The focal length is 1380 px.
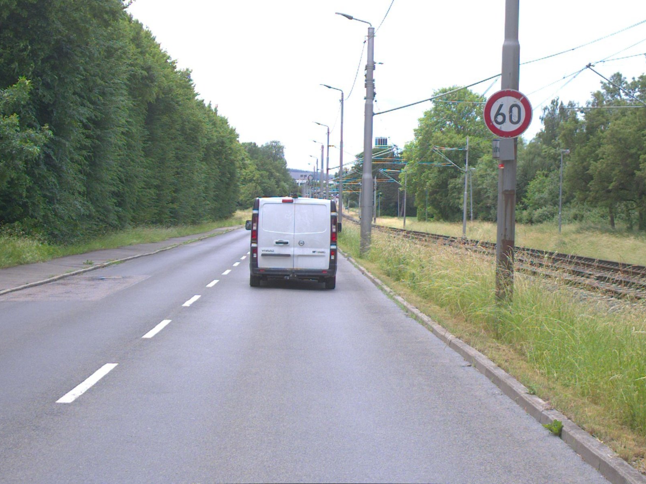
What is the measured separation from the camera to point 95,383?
12.5 m

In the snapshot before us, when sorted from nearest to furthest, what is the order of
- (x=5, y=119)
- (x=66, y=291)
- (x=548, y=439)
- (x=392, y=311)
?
(x=548, y=439)
(x=392, y=311)
(x=66, y=291)
(x=5, y=119)

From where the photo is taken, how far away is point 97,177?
52748 mm

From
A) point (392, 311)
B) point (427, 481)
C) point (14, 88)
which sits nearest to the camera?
point (427, 481)

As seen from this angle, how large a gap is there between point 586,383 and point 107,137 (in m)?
45.0

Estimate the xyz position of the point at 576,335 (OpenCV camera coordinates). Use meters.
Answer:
(2.39, 0.87, 13.05)

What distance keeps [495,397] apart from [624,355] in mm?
1440

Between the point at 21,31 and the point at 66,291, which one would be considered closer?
the point at 66,291

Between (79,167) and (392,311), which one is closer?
(392,311)

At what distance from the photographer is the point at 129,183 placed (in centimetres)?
6882

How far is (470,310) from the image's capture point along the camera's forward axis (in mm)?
20332

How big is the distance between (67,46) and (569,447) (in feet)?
131

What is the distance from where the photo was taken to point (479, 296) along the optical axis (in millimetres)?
19675

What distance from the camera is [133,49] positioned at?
6090 centimetres

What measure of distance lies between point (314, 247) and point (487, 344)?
1290 cm

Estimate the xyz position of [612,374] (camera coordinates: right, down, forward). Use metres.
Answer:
(2.33, 1.06, 11.17)

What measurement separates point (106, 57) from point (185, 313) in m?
30.5

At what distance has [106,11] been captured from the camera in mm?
47807

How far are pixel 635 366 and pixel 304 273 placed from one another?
18.0m

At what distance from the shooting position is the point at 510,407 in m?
11.4

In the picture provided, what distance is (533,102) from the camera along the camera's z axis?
16.7 metres

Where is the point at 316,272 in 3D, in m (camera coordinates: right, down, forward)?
(-0.13, 0.61, 28.31)

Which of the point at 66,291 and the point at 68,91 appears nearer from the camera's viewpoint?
the point at 66,291
